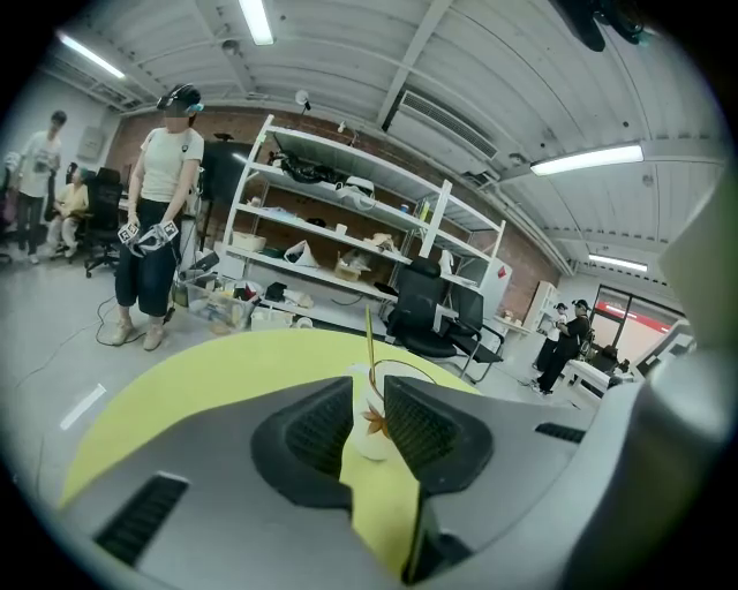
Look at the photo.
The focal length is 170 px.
> Checking: how far is the spot at column 298, row 293 from the spot at column 241, row 271 (m)? Leave out the unit.
1.1
> Give the depth of the spot at column 379, row 136 relative to the camera. (Unit: m) Leave out the unit.
2.0
> Does the spot at column 241, row 271 sit beyond the 5m mark from the camera? (Y/N)
N.
> What's the camera depth reading for the spot at column 316, row 226 (m)? Leave out the unit.
1.6
